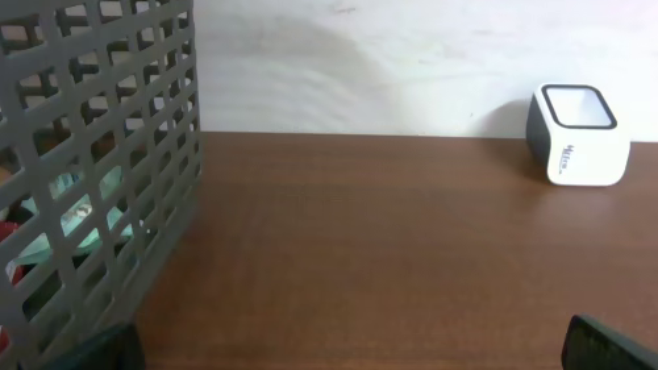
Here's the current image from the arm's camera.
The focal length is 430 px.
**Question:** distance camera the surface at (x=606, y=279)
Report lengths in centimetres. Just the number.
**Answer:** 35.3

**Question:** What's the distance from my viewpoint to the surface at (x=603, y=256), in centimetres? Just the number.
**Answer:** 37.9

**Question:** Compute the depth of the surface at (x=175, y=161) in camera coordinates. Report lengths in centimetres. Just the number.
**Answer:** 36.5

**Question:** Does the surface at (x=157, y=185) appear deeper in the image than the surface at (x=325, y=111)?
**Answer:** No

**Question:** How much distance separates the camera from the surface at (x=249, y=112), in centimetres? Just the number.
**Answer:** 64.4

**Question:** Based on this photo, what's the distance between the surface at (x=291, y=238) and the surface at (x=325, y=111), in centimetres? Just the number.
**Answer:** 26.7

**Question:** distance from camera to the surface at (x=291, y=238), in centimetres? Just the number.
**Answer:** 42.0

